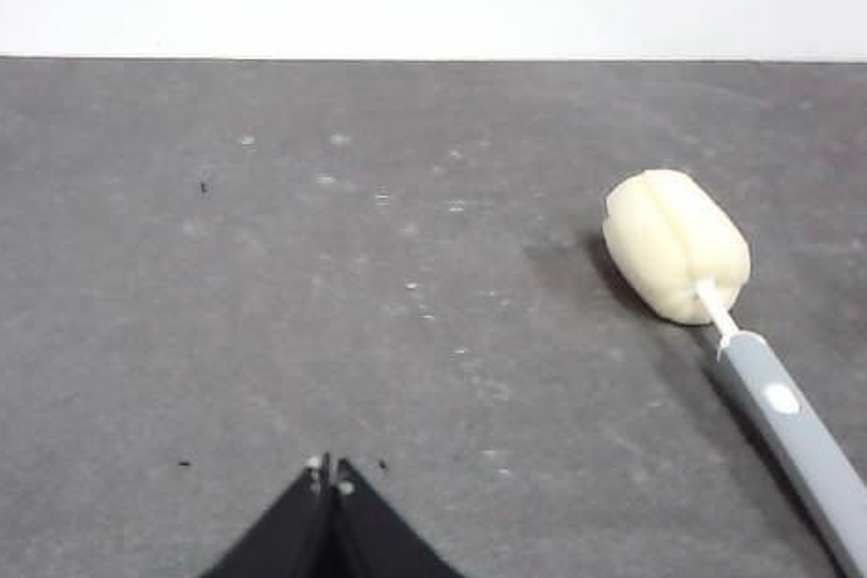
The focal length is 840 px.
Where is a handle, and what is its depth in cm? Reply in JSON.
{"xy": [856, 529], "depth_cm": 27.3}
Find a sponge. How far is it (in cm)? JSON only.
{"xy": [671, 239], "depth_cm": 38.8}
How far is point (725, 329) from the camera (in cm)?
35.8
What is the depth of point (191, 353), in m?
0.361
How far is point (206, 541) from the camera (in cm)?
27.4
